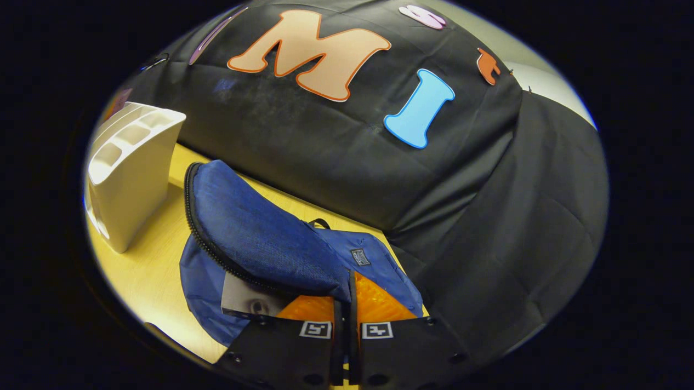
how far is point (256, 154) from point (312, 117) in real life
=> 0.19 metres
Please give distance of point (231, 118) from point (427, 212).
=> 0.75 metres
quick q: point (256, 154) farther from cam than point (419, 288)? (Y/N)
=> N
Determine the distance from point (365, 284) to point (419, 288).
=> 0.79 metres
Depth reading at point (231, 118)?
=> 0.36 metres
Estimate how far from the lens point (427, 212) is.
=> 0.62 metres
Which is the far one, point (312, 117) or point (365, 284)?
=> point (312, 117)
